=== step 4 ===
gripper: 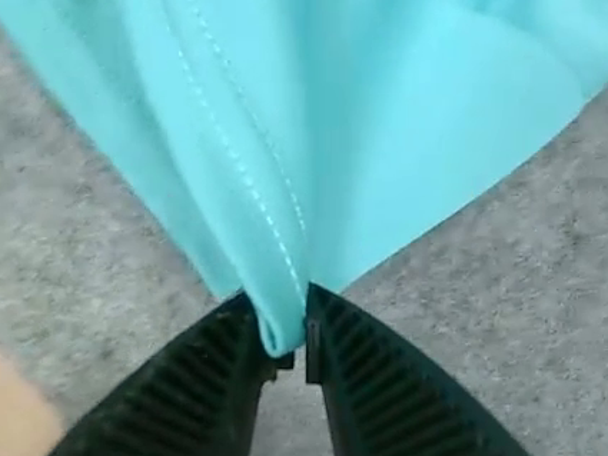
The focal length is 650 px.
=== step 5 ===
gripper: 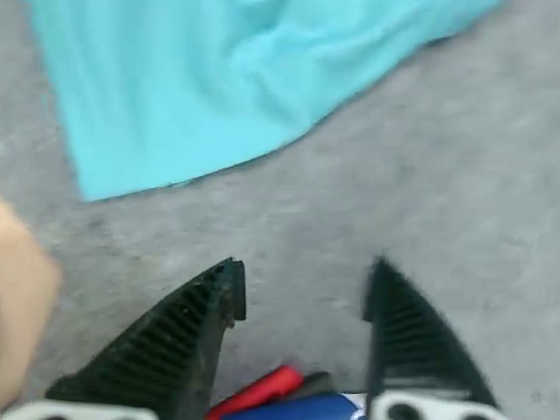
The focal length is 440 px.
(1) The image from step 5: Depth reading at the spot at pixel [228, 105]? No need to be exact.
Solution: About 21 cm from the camera.
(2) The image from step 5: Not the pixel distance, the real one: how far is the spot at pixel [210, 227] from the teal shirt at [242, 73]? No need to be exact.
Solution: Straight line: 7 cm.
